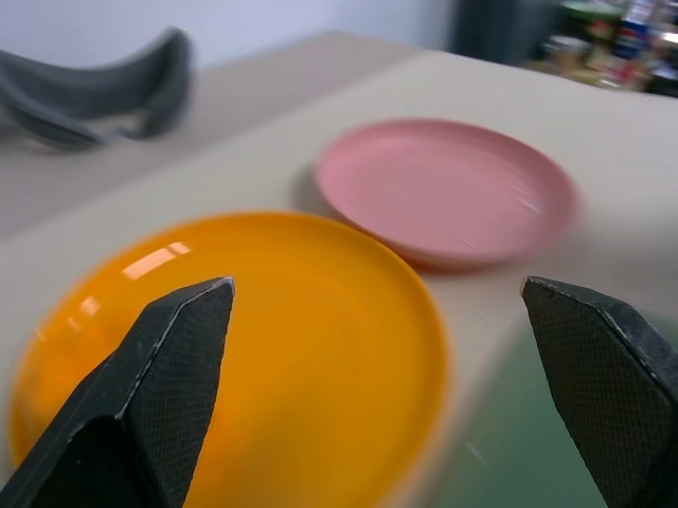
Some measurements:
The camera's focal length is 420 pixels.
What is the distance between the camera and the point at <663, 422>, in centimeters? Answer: about 5.9 cm
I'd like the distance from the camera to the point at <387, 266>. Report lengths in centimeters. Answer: about 25.5 cm
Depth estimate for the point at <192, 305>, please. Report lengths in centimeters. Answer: about 7.9 cm
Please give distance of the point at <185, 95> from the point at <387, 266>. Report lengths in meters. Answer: about 0.306 m
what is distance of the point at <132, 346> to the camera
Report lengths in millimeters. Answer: about 67 mm
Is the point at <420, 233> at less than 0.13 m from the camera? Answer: no
